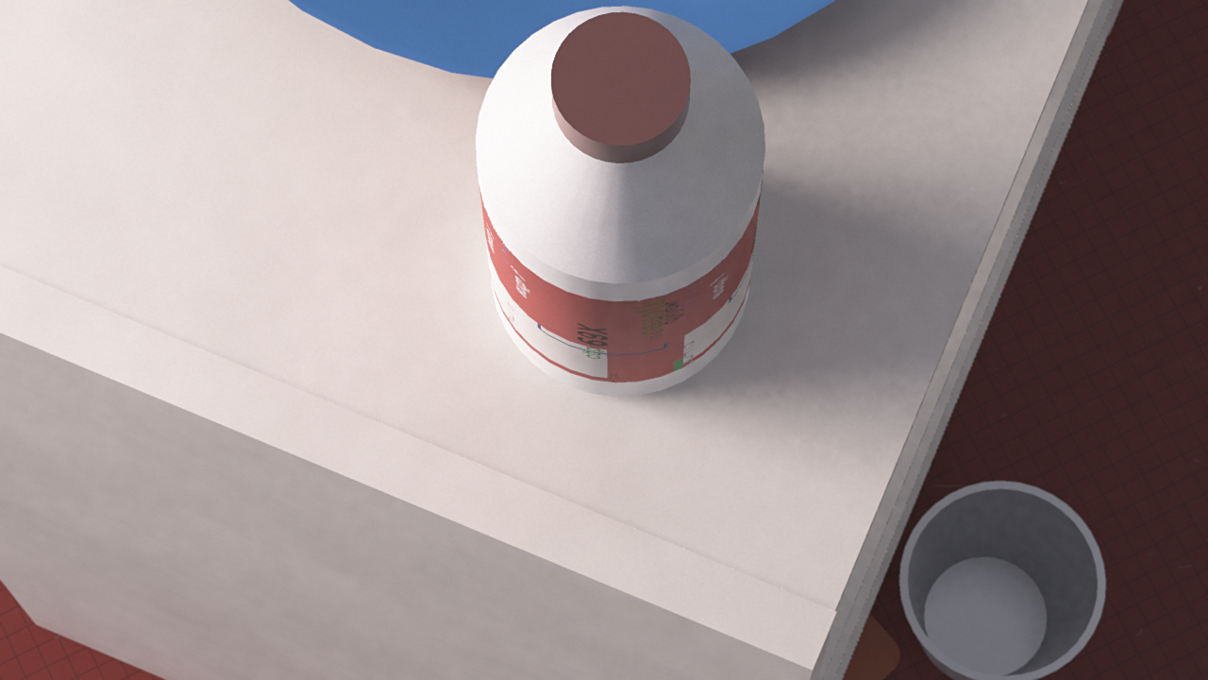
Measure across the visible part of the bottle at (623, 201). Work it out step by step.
Actual span: about 6.2 cm
Opposite edges: (481, 201), (759, 201)
Apparent span = 759 - 481 = 278 px
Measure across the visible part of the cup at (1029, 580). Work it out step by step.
Actual span: about 7.7 cm
Opposite edges: (899, 580), (1105, 580)
Apparent span = 1105 - 899 = 206 px
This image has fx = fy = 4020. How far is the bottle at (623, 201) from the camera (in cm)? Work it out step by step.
Distance = focal length * actual span / apparent span = 4020 * 6.2 / 278 = 89.7 cm
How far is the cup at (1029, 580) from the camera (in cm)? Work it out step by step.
Distance = focal length * actual span / apparent span = 4020 * 7.7 / 206 = 150.3 cm
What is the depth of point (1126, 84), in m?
1.635
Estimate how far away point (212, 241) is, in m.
1.013
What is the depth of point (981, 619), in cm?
157.7
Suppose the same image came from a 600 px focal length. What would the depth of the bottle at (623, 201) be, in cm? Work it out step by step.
Distance = focal length * actual span / apparent span = 600 * 6.2 / 278 = 13.4 cm
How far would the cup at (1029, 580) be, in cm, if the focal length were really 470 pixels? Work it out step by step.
Distance = focal length * actual span / apparent span = 470 * 7.7 / 206 = 17.6 cm
